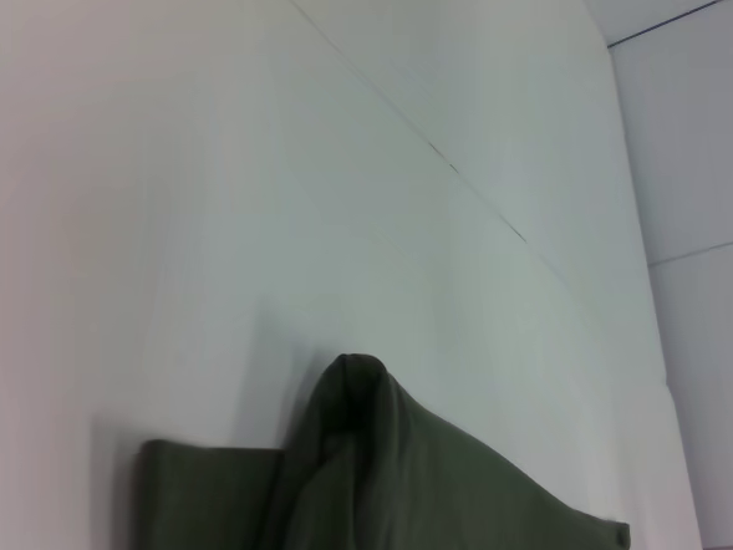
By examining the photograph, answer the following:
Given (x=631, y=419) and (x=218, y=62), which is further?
(x=631, y=419)

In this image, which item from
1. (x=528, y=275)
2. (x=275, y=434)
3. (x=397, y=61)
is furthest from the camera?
(x=528, y=275)

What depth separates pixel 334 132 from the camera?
42.7 centimetres

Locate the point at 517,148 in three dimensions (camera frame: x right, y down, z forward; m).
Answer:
(0.140, -0.118, 0.708)

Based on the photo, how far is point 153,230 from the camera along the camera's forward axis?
0.947 ft

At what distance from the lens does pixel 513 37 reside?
0.789m

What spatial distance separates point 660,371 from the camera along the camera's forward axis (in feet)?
3.154

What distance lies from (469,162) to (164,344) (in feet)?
1.213

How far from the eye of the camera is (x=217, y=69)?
13.82 inches

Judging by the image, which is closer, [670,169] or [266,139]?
[266,139]

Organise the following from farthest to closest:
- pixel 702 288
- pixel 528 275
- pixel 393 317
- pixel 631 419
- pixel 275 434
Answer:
pixel 702 288 > pixel 631 419 > pixel 528 275 > pixel 393 317 > pixel 275 434

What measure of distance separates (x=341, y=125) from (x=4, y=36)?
0.689 feet

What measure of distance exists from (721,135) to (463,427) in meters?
0.821

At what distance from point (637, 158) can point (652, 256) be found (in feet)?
0.533

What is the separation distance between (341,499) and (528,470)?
259 mm

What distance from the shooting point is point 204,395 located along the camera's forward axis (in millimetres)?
288

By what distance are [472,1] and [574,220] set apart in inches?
9.92

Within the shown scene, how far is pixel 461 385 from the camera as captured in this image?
47.5cm

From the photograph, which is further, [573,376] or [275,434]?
[573,376]

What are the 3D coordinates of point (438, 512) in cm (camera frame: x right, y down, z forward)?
(3.6, 11.8, 38.0)

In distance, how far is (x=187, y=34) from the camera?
33.9 cm

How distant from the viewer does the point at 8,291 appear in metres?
0.231

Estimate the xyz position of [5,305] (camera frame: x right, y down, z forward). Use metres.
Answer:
(-0.108, 0.009, 0.229)
